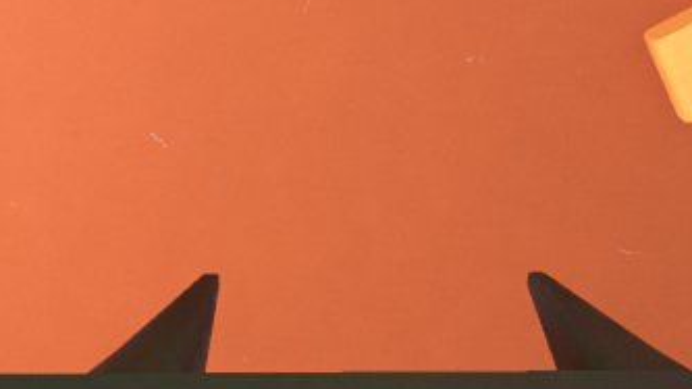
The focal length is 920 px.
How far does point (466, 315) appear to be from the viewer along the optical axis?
1.463ft

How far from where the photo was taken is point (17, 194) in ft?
1.322

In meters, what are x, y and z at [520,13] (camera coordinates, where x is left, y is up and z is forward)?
(-0.073, 0.075, 0.383)

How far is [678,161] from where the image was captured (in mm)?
418

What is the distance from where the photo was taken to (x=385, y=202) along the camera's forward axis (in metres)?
0.417

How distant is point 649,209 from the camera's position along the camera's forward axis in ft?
1.402

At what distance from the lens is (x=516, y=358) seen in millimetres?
459

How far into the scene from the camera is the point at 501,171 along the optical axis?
0.414 meters

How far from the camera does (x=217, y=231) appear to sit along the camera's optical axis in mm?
418

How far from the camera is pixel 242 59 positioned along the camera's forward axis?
1.258ft
